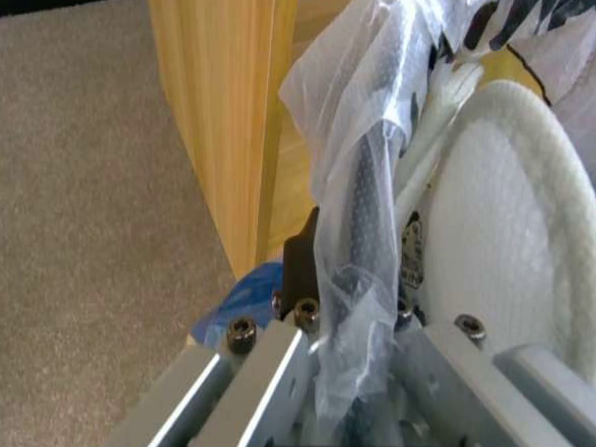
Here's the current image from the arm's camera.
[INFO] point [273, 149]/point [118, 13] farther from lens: point [118, 13]
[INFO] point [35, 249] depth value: 0.465 m
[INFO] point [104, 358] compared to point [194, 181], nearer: point [104, 358]
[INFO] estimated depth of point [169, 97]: 0.610 m
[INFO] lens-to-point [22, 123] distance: 0.558 m
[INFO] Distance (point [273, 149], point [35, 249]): 0.401 m
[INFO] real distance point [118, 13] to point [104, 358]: 0.582 m
